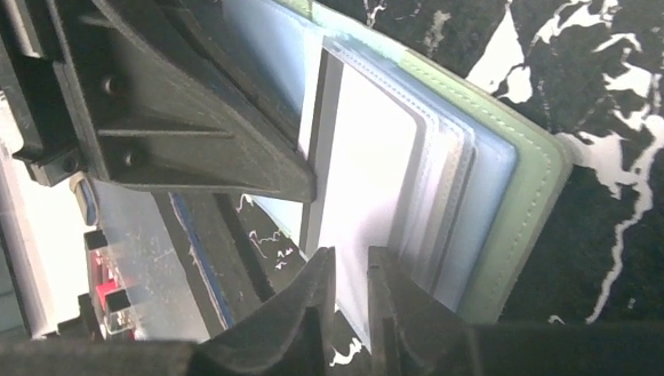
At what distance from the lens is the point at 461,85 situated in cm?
12.3

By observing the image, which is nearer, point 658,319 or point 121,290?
point 658,319

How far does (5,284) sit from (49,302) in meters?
0.187

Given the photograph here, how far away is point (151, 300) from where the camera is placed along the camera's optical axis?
58.4cm

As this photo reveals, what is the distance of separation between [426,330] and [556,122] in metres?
0.057

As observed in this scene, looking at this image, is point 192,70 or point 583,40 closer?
point 583,40

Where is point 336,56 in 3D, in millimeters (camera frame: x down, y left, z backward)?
(-39, -2, -149)

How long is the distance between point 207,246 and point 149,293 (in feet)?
0.916

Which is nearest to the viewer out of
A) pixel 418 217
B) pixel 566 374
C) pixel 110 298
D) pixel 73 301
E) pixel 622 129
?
pixel 566 374

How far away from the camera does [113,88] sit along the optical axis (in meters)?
0.178

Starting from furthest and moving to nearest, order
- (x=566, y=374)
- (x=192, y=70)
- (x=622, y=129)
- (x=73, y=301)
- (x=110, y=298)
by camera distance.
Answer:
(x=73, y=301)
(x=110, y=298)
(x=192, y=70)
(x=622, y=129)
(x=566, y=374)

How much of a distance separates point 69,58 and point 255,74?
0.063 m

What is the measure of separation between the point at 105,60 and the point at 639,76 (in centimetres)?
16.0

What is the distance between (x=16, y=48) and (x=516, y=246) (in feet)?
0.547

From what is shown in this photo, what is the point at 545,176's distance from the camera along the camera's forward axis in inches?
4.14

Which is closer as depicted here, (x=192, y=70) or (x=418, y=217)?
(x=418, y=217)

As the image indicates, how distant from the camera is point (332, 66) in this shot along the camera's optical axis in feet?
0.499

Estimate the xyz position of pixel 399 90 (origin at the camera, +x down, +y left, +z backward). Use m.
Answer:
(-0.025, -0.018, -0.130)

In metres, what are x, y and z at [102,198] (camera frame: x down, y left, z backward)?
(0.015, 0.330, -0.731)

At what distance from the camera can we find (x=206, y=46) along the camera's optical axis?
17.6cm

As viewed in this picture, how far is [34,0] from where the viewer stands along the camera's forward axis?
15.5cm

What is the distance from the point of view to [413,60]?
134 millimetres

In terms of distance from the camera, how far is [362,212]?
15.6 cm
